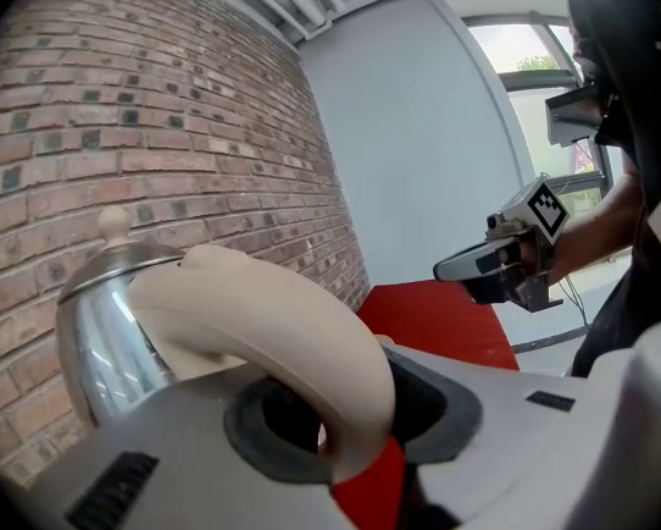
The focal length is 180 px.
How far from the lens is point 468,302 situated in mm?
623

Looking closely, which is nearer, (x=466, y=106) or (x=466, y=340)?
(x=466, y=340)

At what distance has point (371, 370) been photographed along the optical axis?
74mm

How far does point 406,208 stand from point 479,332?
74.6cm

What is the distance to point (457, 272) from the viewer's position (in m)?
0.19

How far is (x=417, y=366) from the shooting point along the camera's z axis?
0.08 meters

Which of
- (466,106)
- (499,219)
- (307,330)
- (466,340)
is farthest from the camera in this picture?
(466,106)

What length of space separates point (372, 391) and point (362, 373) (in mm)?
11

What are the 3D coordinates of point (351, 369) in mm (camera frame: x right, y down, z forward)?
(8, 44, 71)

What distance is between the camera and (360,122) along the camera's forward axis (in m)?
0.92

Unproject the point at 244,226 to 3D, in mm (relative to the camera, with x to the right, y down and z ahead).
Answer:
(-237, -104, 479)

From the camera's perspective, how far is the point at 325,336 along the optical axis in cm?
7.2

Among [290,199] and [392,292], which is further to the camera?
[392,292]

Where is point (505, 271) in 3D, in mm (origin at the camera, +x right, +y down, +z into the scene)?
(222, 12, 178)

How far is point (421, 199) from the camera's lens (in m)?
0.92

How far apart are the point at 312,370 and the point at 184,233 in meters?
0.42

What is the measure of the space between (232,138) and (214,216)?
26.9cm

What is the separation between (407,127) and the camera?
0.82 meters

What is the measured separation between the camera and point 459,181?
2.599ft

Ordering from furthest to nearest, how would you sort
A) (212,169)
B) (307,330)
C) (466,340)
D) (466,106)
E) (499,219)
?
(466,106), (466,340), (212,169), (499,219), (307,330)

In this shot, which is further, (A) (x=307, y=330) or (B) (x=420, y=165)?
(B) (x=420, y=165)

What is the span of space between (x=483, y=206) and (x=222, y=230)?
3.808 ft

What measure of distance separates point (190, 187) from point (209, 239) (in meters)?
0.13
